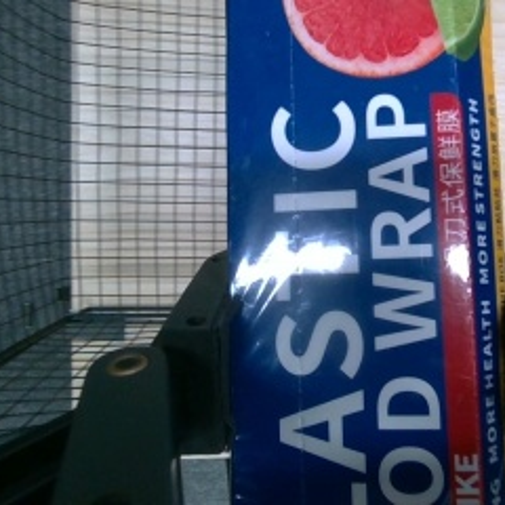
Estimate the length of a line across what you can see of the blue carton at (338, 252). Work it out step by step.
Physical size ≈ 4.8 cm
Edges: (227, 253), (503, 251)
Size in pixels = √((503 − 227)² + (253 − 251)²) = 276 px
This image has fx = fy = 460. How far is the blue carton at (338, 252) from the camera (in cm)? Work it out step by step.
Distance from the camera = focal length × physical size / size in pixels = 460 × 4.8 / 276 = 8.0 cm
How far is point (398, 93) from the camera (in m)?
0.081
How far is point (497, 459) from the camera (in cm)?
7.6
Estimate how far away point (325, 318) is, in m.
0.079
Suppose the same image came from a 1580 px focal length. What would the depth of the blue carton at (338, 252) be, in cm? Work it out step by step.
Distance from the camera = focal length × physical size / size in pixels = 1580 × 4.8 / 276 = 27.5 cm
